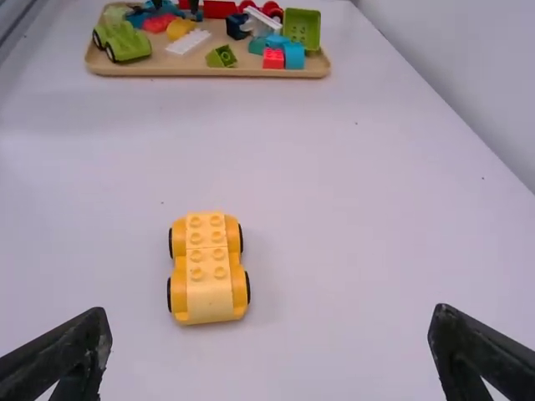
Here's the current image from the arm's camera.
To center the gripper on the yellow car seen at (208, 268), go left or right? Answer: Left.
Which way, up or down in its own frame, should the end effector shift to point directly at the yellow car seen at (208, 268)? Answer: Down.
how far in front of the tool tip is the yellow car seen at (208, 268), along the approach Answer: 4.9 inches.
